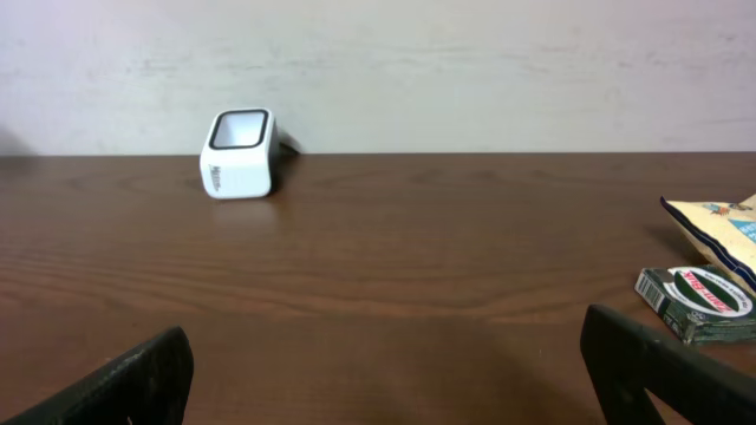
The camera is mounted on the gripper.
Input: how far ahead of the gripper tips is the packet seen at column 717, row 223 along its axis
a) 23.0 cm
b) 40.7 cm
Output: a)
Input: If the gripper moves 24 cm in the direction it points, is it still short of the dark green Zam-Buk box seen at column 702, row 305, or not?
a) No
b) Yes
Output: a)
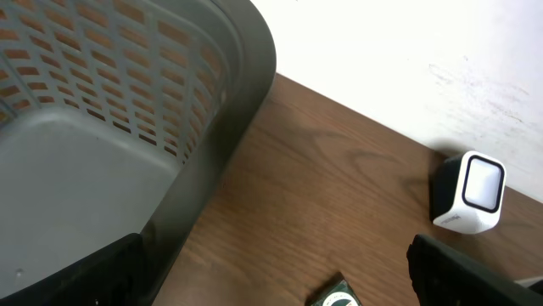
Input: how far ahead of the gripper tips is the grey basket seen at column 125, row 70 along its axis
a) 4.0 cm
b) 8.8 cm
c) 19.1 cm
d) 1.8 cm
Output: c)
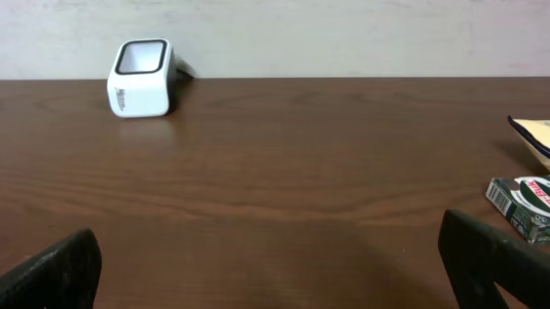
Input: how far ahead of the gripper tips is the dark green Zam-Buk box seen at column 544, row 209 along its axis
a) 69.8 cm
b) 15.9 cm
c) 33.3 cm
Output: b)
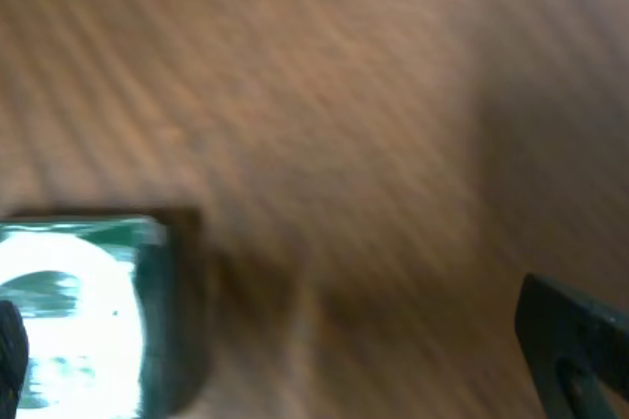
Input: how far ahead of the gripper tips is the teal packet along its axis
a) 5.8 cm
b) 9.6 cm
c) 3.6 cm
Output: c)
